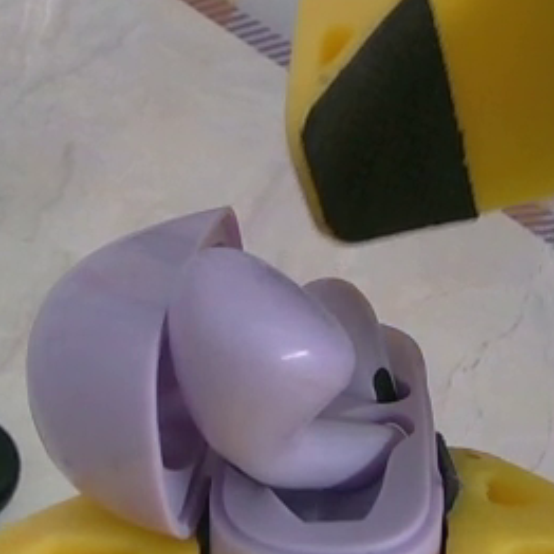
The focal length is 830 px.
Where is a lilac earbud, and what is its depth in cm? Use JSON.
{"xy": [263, 356], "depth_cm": 6.1}
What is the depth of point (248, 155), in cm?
59.9
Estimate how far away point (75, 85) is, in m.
0.579
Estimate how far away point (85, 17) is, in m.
0.651
